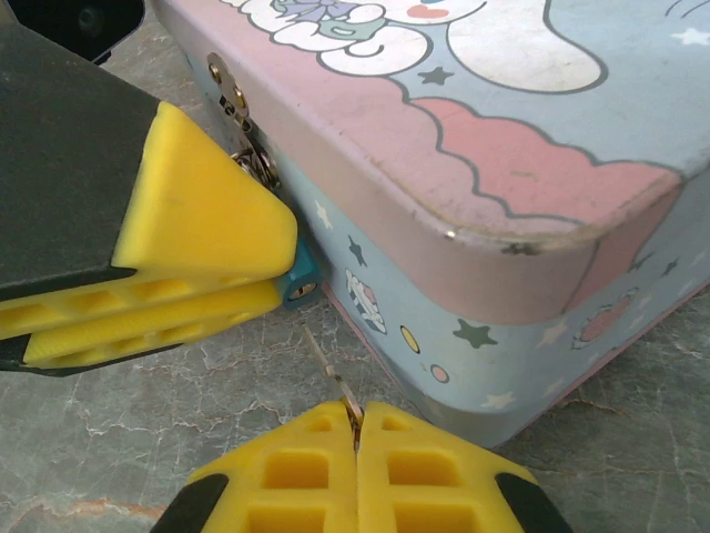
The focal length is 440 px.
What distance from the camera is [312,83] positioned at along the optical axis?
0.074 m

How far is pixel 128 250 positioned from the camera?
72mm

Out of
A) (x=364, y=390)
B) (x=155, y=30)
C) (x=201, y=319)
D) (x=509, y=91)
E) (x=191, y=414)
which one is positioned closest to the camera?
(x=509, y=91)

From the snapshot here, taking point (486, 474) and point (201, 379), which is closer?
point (486, 474)

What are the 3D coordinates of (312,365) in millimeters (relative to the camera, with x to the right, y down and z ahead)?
(-18, 40, 168)

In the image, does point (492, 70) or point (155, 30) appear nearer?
point (492, 70)

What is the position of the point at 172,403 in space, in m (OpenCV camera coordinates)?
(-0.079, 0.060, 0.183)

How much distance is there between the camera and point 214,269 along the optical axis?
85mm

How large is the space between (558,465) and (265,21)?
0.138 m

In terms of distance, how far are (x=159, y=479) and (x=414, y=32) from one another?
177 millimetres

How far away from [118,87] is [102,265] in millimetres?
37

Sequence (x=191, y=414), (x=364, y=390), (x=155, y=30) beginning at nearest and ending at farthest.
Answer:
(x=364, y=390) → (x=191, y=414) → (x=155, y=30)

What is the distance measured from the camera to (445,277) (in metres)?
0.056

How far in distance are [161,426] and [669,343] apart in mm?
188

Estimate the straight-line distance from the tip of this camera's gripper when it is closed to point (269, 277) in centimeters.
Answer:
3.8

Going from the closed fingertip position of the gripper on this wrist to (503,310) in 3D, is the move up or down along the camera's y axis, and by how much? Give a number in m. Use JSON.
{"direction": "up", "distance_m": 0.029}

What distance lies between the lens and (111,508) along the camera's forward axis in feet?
0.549

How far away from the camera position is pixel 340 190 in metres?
0.071

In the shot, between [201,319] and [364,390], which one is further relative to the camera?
[364,390]

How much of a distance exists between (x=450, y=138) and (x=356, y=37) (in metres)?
0.036

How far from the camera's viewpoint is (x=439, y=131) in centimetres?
6.0

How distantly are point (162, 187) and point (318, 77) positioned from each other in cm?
3.4

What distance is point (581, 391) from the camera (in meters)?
0.131

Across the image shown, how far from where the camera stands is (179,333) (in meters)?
0.115

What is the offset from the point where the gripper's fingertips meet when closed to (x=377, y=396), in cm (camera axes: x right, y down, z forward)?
(0.6, 1.2, 5.9)

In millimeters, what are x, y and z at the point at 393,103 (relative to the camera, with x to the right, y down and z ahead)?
(5, -24, 66)

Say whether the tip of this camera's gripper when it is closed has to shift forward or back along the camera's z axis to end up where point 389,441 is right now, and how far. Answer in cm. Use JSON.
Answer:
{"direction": "back", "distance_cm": 2.0}
